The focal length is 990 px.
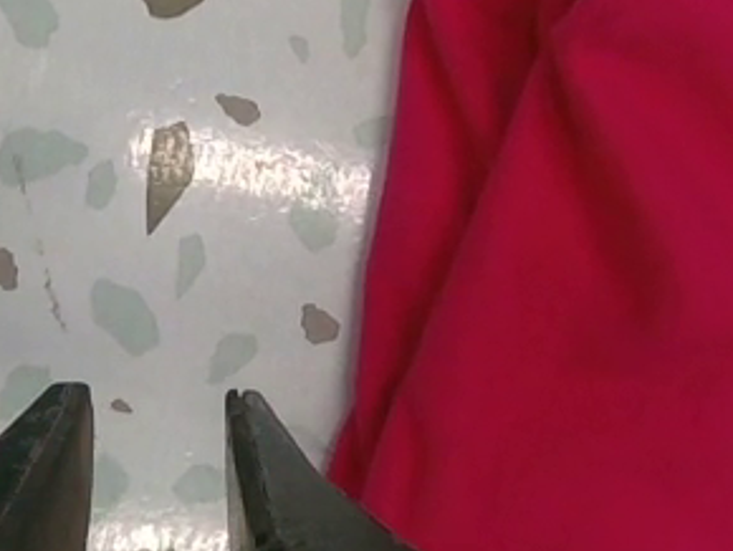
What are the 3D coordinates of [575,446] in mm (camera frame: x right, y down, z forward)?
(49, 41, 248)

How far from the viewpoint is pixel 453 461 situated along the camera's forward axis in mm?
242

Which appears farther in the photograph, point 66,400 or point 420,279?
point 420,279

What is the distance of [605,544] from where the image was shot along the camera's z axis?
0.825 ft

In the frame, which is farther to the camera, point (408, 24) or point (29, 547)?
point (408, 24)

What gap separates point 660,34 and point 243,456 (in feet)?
0.555

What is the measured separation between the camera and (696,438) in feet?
0.835

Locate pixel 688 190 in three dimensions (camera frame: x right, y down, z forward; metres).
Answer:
(0.076, -0.021, 0.250)

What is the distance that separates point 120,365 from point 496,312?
91 mm

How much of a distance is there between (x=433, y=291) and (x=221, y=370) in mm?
55

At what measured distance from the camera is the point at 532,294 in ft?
0.803

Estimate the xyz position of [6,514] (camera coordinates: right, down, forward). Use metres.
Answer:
(-0.034, 0.023, 0.090)

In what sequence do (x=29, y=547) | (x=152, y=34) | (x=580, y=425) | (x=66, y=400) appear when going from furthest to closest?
1. (x=580, y=425)
2. (x=152, y=34)
3. (x=66, y=400)
4. (x=29, y=547)

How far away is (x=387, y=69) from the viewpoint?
0.245 meters

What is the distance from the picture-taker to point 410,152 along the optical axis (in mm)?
245

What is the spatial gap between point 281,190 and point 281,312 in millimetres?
30

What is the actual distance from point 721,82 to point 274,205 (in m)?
0.110

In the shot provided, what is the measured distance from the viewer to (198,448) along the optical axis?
0.784 feet

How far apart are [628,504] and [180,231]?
127mm

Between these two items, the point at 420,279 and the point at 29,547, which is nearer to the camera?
the point at 29,547

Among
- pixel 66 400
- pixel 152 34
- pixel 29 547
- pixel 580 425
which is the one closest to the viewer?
pixel 29 547

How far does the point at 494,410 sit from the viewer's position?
243 millimetres

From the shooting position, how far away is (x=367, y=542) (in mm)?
90
